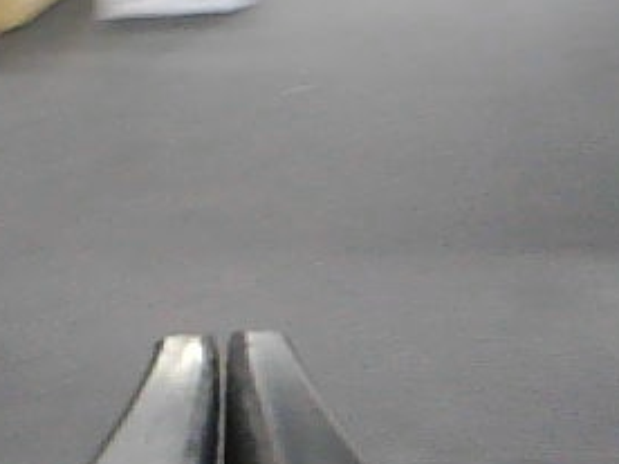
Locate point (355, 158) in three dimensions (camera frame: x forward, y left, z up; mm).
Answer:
(774, -32, 52)

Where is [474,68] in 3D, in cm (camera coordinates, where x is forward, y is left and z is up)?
(92.6, -13.6, 13.6)

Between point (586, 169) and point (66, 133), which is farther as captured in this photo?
point (66, 133)

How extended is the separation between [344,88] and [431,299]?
1.060 ft

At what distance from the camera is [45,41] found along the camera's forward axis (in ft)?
3.331

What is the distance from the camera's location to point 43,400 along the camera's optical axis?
1.767 feet

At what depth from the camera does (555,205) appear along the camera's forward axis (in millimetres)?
707

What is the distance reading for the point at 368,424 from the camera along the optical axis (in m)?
0.519

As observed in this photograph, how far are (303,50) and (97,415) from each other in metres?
0.523

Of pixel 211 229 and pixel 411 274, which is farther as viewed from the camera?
pixel 211 229

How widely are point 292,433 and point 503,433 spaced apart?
42.8 cm

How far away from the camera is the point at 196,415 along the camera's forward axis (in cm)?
10.3

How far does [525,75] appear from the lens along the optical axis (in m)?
0.907

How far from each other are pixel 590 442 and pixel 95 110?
1.630 feet

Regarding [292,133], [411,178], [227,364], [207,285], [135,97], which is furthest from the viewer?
[135,97]

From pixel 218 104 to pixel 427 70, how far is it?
0.181 metres

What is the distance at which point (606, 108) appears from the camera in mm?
841

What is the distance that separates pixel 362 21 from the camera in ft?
3.416

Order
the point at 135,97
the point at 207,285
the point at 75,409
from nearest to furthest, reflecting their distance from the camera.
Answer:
the point at 75,409
the point at 207,285
the point at 135,97

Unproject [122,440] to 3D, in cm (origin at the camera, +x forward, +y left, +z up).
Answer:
(9.9, 1.7, -1.8)

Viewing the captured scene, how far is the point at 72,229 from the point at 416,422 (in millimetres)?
274

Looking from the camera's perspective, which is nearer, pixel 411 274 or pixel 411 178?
pixel 411 274

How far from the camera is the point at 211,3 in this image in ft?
3.546
